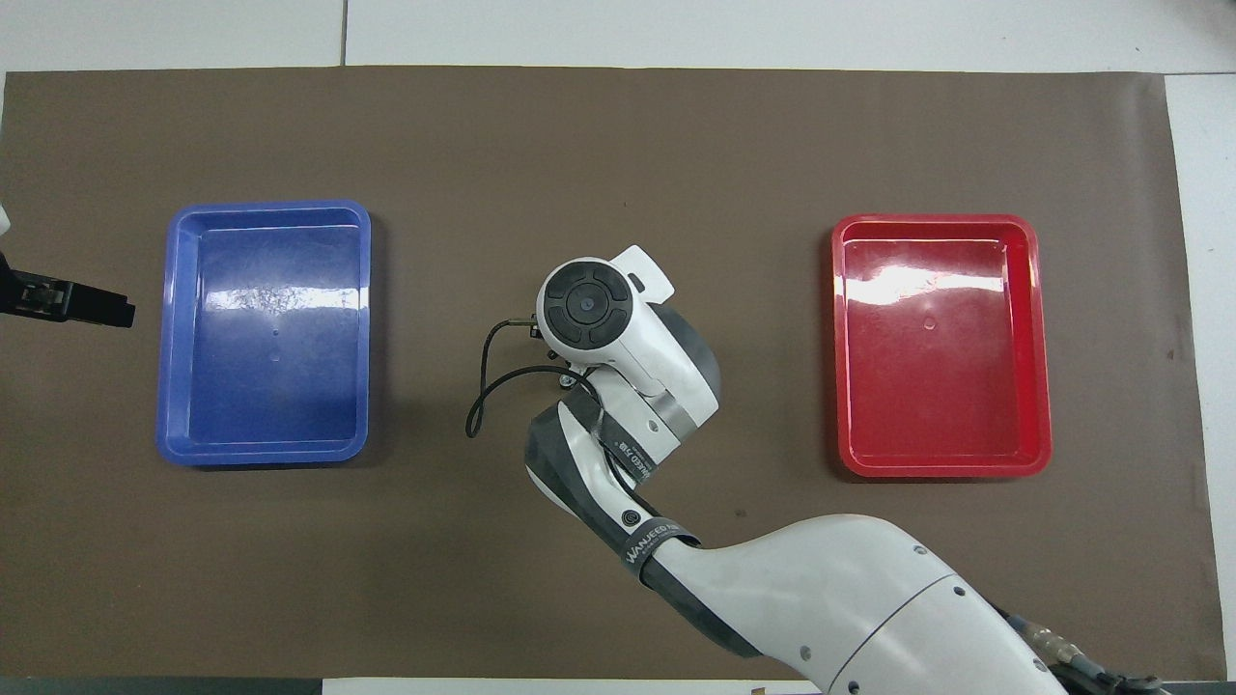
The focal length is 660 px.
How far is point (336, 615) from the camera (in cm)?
81.5
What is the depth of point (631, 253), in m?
0.650
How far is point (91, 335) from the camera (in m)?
0.866
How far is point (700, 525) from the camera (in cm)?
83.5
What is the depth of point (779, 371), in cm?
85.3
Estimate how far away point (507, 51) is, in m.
0.911
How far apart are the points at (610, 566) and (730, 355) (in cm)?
30.6
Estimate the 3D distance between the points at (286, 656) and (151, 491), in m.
0.272
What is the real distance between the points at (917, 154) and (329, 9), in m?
0.829
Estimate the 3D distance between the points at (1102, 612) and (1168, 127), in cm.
64.1
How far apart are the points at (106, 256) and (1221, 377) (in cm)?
146.3
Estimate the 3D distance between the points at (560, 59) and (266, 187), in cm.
43.1
